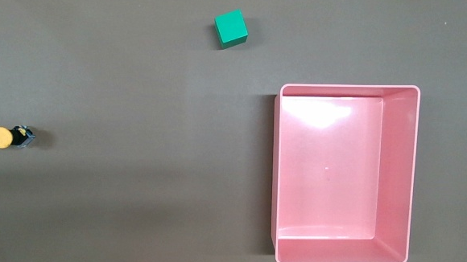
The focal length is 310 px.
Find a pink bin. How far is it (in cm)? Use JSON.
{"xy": [346, 137], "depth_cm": 63.6}
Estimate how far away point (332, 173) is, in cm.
64.3
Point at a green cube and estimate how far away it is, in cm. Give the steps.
Location: (229, 25)
Opposite edges: (226, 13), (236, 44)
Apparent span = sqrt((236 - 226)**2 + (44 - 13)**2) = 33 px
True span ~ 5.7 cm
Depth = focal length * true span / apparent span = 310 * 5.7 / 33 = 53.5 cm
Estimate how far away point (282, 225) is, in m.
0.657
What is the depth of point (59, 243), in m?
0.661
